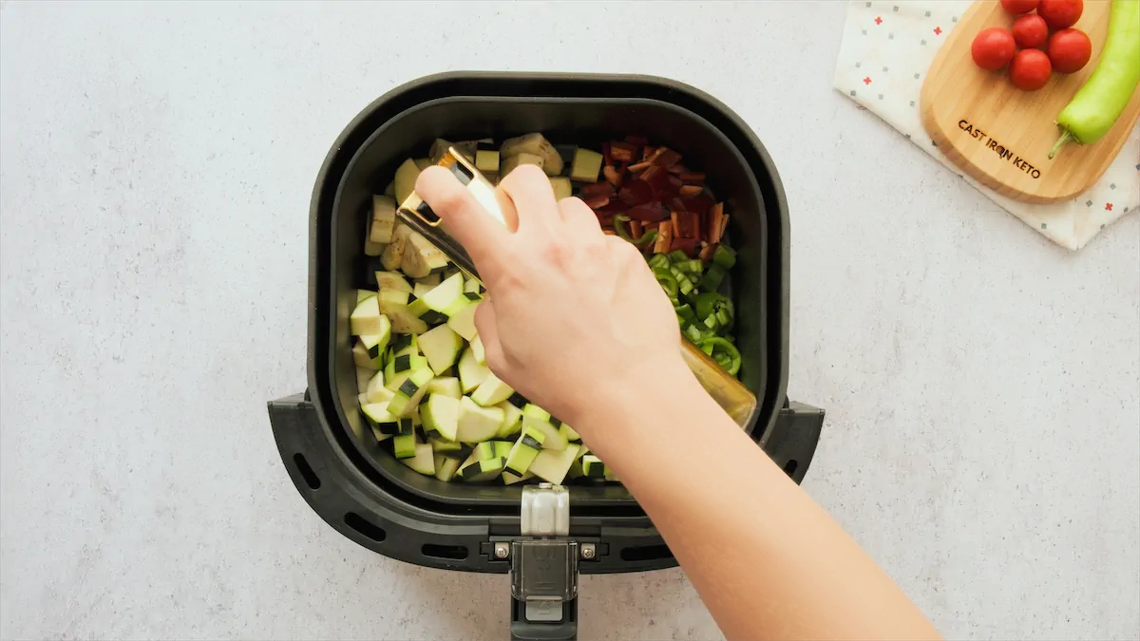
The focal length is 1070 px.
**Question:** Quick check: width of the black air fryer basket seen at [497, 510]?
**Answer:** 26.5 centimeters.

